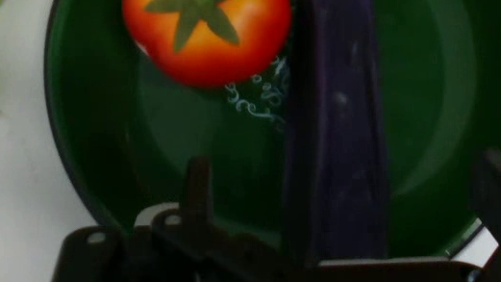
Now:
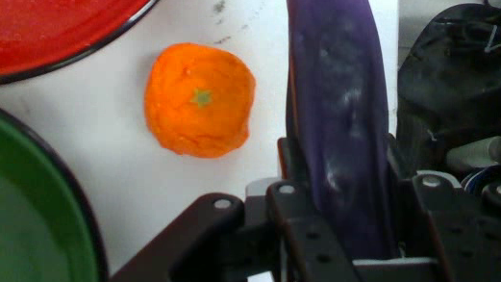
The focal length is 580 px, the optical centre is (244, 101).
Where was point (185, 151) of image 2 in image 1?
out of view
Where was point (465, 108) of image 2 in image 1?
out of view
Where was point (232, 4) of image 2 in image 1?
out of view
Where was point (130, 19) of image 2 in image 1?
out of view
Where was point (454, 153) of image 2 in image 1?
out of view
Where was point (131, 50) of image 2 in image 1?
out of view
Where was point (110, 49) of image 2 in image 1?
out of view
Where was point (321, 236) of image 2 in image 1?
on the gripper
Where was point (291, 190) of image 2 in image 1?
on the gripper
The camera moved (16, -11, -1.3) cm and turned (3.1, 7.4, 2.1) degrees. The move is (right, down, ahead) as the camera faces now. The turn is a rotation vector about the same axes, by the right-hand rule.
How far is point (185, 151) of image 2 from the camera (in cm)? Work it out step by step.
In image 1: out of view, so can't triangulate
Depth by eye: about 29.5 cm
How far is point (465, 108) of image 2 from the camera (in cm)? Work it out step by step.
In image 1: out of view, so can't triangulate
Depth by eye: about 71.9 cm
